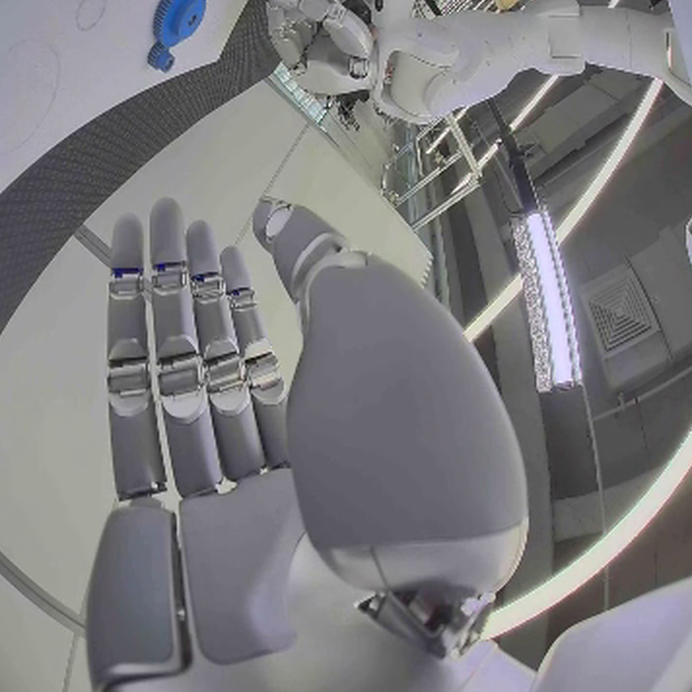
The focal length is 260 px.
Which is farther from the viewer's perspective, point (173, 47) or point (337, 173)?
point (337, 173)

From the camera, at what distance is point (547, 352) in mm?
535

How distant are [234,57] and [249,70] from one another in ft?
0.498

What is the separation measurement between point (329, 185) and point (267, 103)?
534 mm

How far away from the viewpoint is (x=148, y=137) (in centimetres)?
25.7

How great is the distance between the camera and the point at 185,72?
8.94 inches

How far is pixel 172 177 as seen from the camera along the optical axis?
101.1cm

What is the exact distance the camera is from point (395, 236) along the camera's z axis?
1.652 m

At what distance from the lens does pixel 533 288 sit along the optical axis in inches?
23.07

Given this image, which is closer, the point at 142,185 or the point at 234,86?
the point at 234,86

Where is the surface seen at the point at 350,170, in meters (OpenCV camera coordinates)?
(0.043, -0.821, 1.407)

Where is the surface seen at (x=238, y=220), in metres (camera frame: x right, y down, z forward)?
(-0.575, -0.536, 1.268)

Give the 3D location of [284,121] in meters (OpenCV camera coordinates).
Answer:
(-0.329, -1.022, 1.248)

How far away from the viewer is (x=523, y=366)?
2.313m

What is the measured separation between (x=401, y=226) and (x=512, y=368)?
5.708 feet

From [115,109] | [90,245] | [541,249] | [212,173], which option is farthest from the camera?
[212,173]

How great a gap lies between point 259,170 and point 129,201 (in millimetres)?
710

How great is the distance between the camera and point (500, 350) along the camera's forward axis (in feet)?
8.403

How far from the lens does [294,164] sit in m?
1.313

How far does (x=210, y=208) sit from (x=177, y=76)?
110.7 centimetres

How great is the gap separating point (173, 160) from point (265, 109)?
56.1 cm

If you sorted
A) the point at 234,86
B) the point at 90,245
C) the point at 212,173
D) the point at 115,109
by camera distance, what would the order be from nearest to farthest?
the point at 115,109 → the point at 234,86 → the point at 90,245 → the point at 212,173

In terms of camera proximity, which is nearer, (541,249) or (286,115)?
(541,249)
